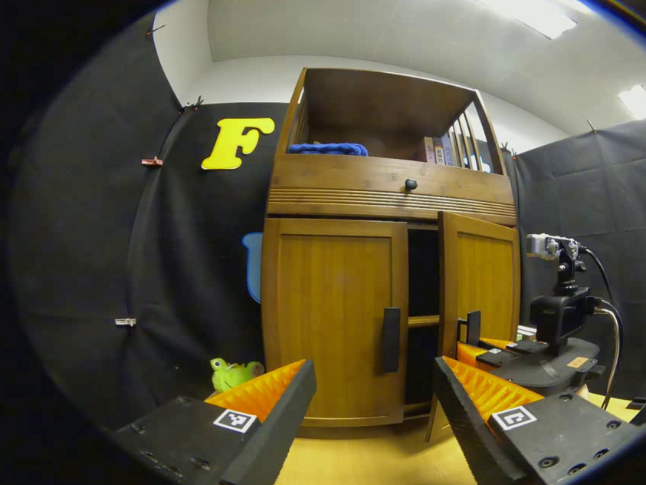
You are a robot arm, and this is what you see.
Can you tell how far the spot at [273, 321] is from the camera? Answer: 44.2 cm
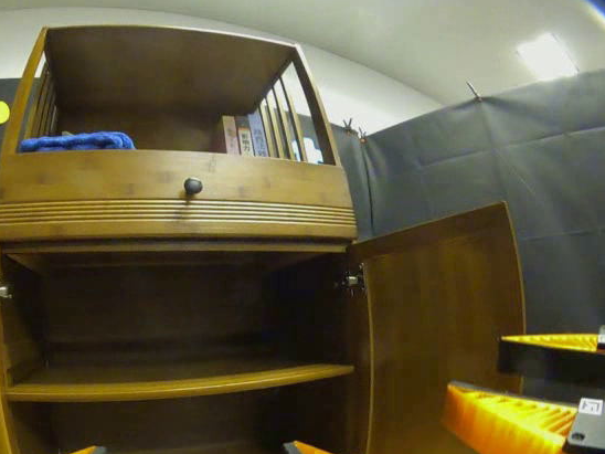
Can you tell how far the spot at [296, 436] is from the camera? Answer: 66.8 cm
